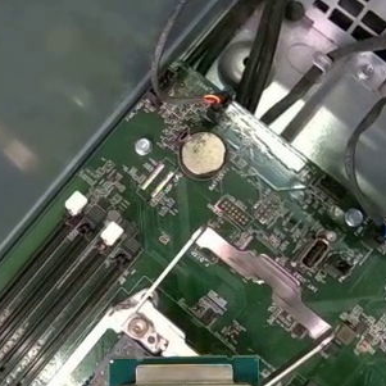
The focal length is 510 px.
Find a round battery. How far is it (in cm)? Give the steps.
Pixel: (202, 153)
Endpoints: (178, 155), (226, 155)
Size in pixels = 226 − 178 = 48 px
True size ≈ 2.1 cm
Depth = focal length × true size ÷ size in pixels = 510 × 2.1 ÷ 48 = 22.3 cm
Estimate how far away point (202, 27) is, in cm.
24.6
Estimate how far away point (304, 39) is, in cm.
25.7
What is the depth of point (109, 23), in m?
0.16
